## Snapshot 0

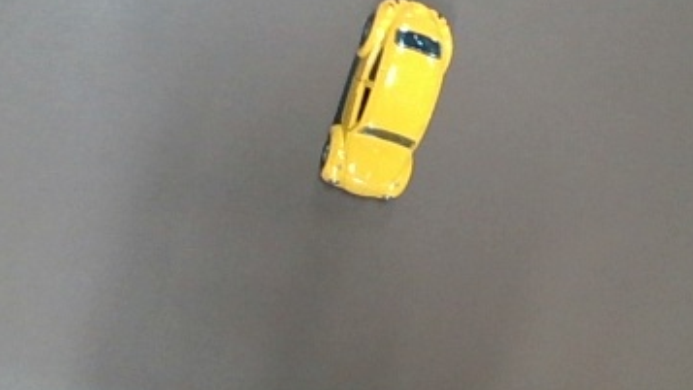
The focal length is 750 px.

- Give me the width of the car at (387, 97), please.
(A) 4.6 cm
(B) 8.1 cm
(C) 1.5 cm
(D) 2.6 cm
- A
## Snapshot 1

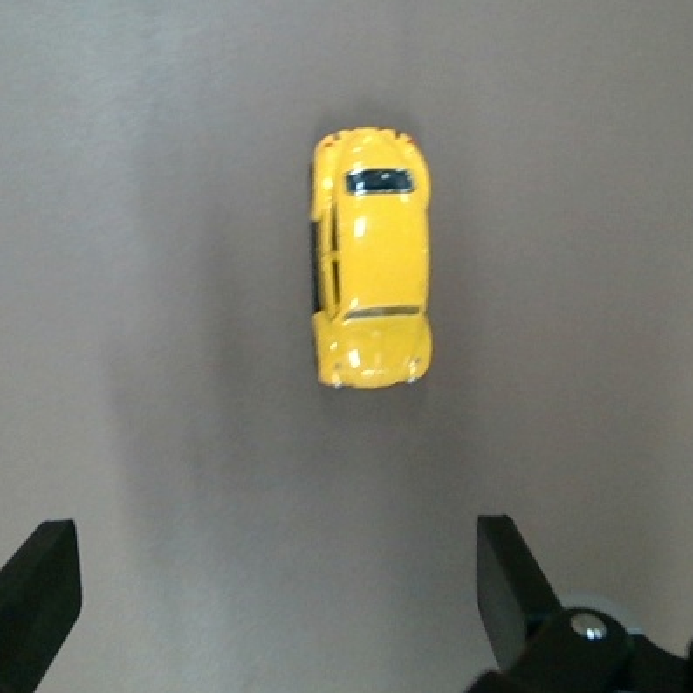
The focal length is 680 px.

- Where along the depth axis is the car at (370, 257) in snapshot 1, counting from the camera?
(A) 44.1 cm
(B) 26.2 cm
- B
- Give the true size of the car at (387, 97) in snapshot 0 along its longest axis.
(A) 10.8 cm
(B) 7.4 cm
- A
